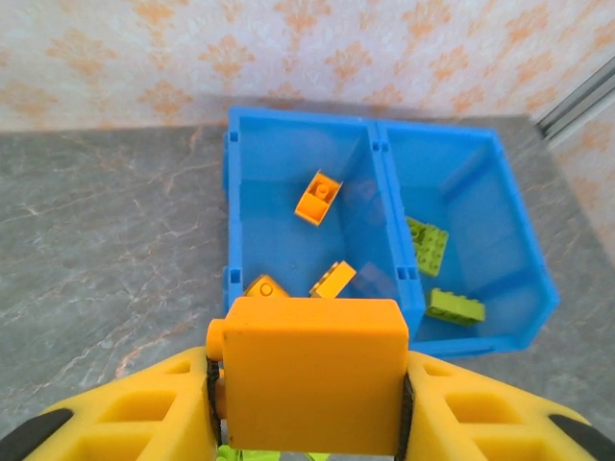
Need depth of the orange brick at <309, 369> from the camera.
about 0.075 m

Need depth of the surface at <78, 196> from the camera.
about 0.407 m

Need depth of the surface at <554, 375> from the camera.
about 0.444 m

Need depth of the surface at <196, 400> from the camera.
about 0.067 m

Need depth of the surface at <70, 378> from the camera.
about 0.336 m

